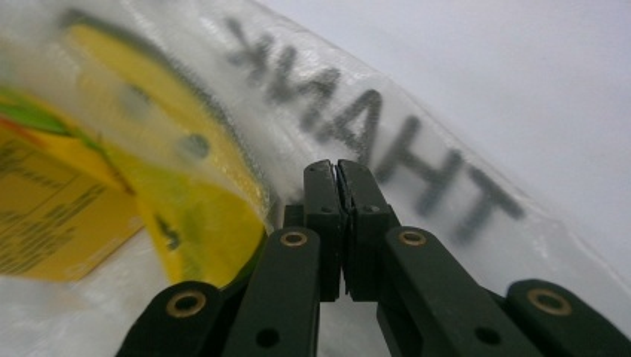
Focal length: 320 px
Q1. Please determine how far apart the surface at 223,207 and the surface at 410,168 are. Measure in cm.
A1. From the surface at 223,207 to the surface at 410,168 it is 5.7 centimeters.

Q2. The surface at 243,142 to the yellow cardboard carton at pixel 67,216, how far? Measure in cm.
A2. distance from the surface at 243,142 to the yellow cardboard carton at pixel 67,216 is roughly 5.6 centimeters

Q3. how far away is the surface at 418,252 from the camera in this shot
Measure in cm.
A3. Judging by eye, the surface at 418,252 is 6.6 centimeters from the camera.

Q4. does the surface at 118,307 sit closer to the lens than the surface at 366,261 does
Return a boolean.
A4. false

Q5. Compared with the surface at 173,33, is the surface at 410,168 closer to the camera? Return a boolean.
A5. true

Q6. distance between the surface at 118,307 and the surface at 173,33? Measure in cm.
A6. The surface at 118,307 and the surface at 173,33 are 13.1 centimeters apart.

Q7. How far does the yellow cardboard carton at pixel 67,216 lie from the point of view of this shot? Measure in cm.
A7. The yellow cardboard carton at pixel 67,216 lies at roughly 9.2 centimeters from the camera.

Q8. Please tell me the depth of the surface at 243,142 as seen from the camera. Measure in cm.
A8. The distance from the camera to the surface at 243,142 is 11.4 centimeters.

